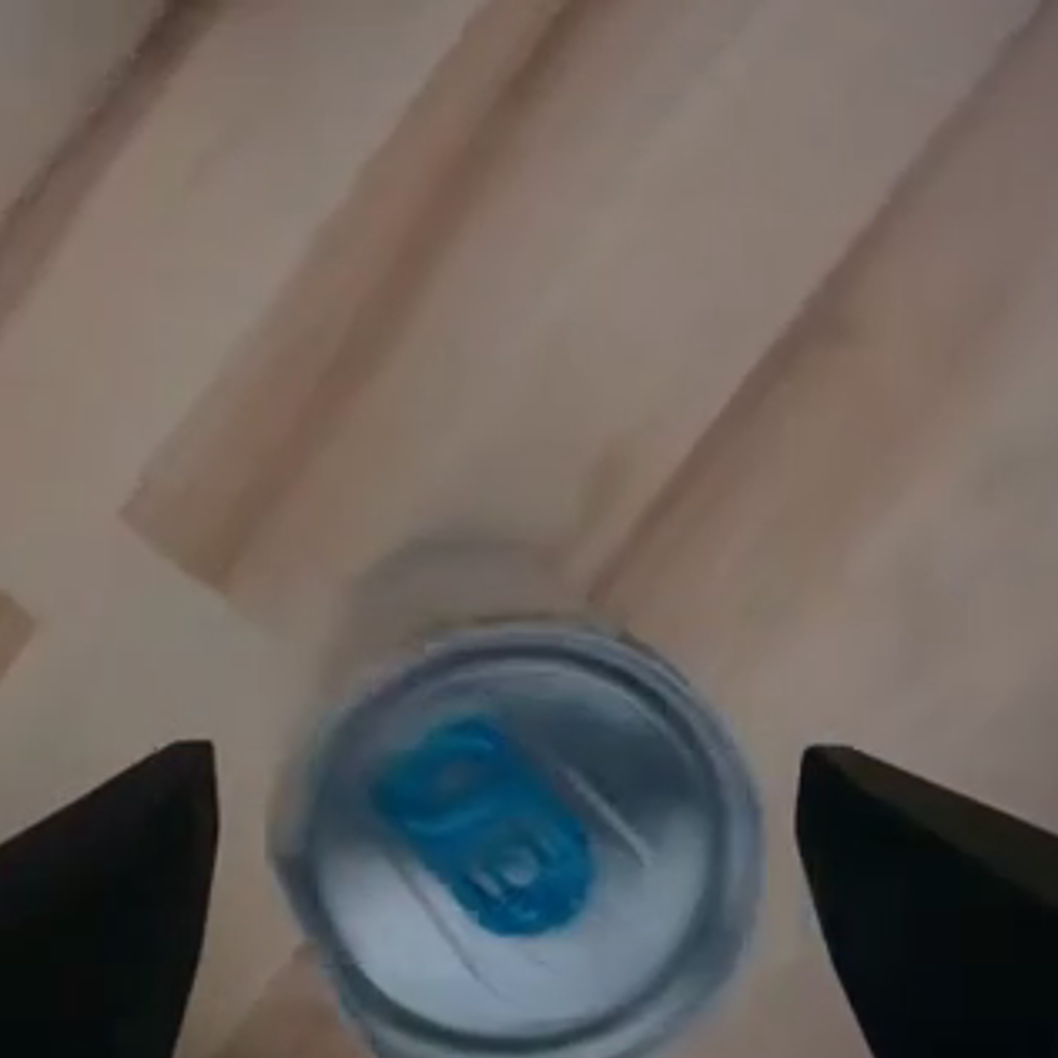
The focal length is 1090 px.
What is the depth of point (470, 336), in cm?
23.7
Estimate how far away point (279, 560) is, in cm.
24.4
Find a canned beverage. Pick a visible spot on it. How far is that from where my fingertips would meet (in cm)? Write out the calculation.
Where the fingertips would meet: at (532, 803), depth ≈ 11.0 cm
Canned beverage: at (517, 818), depth ≈ 11.2 cm
Forward = object depth - fingertip depth = 11.2 - 11.0 = 0.2 cm
Right of the fingertips ≈ -0.1 cm
Down from the fingertips ≈ 0.2 cm
Distance = √(forward² + right² + down²) = √(0.2² + (-0.1)² + 0.2²) = 0.3 cm
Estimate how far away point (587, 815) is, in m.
0.11
